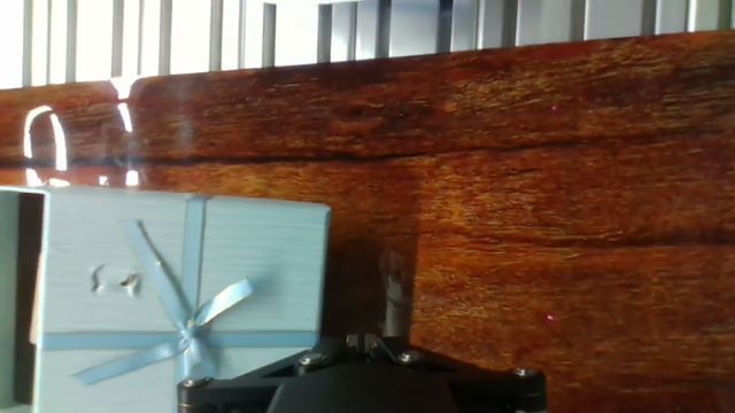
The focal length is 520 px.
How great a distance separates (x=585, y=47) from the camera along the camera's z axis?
1.025 feet

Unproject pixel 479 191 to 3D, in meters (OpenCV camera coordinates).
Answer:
(0.069, -0.007, 0.328)

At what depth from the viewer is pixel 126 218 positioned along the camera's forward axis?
282 millimetres

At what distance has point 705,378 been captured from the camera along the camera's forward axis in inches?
11.94

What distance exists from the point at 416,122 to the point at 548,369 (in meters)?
0.176

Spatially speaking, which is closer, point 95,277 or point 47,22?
point 95,277

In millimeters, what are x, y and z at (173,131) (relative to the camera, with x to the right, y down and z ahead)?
(-142, -51, 375)

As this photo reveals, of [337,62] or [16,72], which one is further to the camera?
[16,72]

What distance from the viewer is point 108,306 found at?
0.283m

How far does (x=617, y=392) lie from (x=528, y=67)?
20.5 centimetres

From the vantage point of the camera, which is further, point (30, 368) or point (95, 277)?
point (30, 368)

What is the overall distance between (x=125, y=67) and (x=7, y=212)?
12.9cm

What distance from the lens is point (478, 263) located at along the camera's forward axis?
12.99 inches

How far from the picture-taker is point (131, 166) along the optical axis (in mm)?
383

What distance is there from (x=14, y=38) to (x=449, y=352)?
0.404m

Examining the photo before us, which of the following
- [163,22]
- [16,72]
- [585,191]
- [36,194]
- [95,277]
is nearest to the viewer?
[95,277]

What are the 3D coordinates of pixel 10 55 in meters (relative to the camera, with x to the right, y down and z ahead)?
(-0.281, -0.114, 0.405)

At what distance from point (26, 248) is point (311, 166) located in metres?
0.190

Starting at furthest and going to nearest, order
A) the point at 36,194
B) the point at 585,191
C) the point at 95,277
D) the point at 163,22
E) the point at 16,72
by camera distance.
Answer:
the point at 16,72, the point at 163,22, the point at 36,194, the point at 585,191, the point at 95,277

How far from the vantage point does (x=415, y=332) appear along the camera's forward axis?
0.340 metres

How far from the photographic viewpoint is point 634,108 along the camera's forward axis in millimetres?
307

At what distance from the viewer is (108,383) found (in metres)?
0.284

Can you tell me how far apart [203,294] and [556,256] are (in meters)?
0.210
